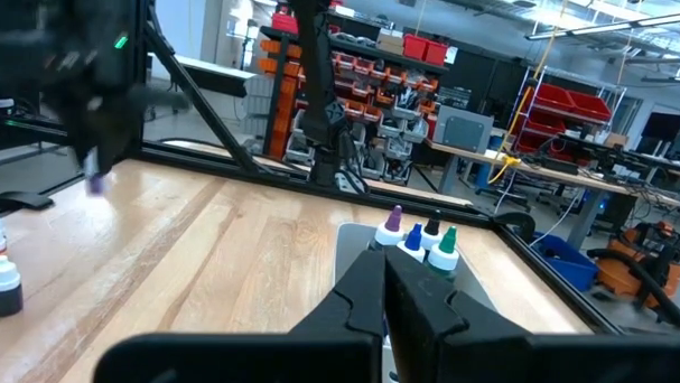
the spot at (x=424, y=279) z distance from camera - 0.080 meters
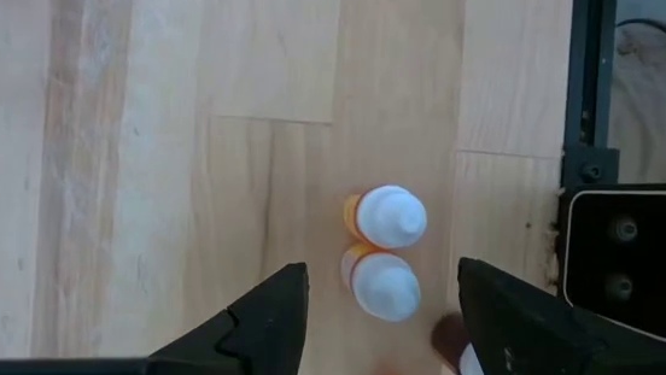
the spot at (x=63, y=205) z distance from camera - 0.128 meters
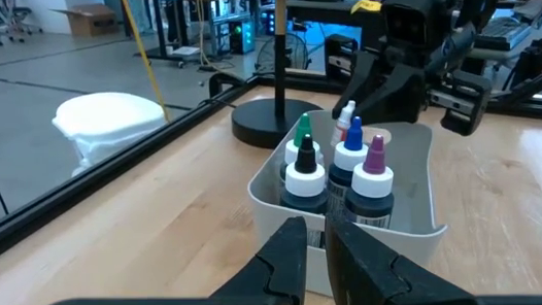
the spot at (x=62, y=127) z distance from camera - 1.201 meters
